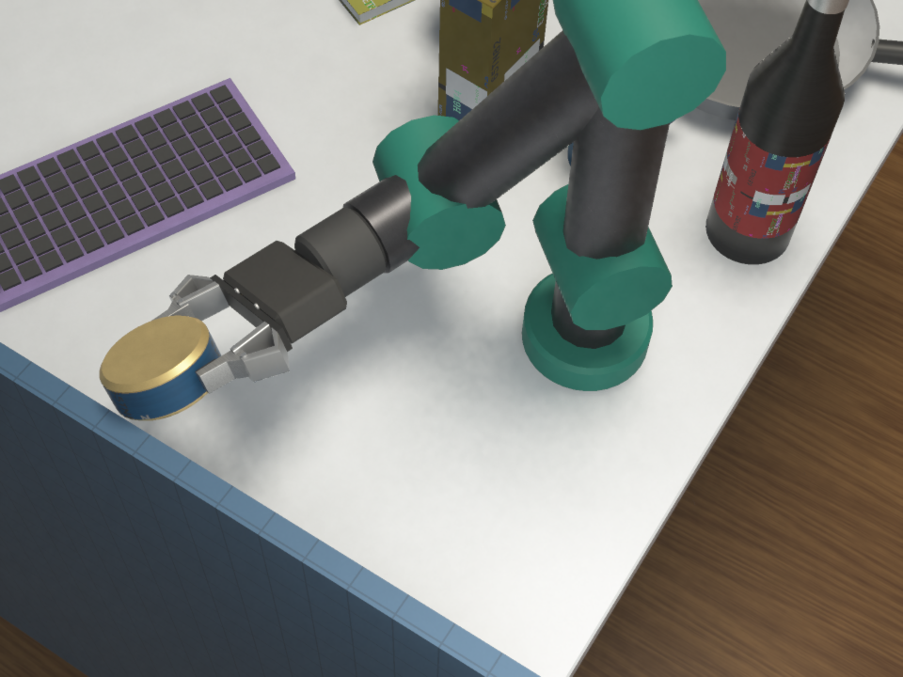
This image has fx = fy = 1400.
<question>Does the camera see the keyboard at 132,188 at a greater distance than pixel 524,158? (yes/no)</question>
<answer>Yes.</answer>
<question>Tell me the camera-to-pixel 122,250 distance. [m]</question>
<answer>1.22</answer>
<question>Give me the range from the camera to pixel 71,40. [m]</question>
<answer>1.36</answer>
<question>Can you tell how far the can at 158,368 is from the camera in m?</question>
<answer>0.99</answer>
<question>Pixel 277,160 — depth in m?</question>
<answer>1.27</answer>
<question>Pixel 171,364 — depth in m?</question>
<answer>0.99</answer>
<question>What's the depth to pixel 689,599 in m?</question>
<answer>2.00</answer>
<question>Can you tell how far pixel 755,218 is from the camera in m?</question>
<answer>1.18</answer>
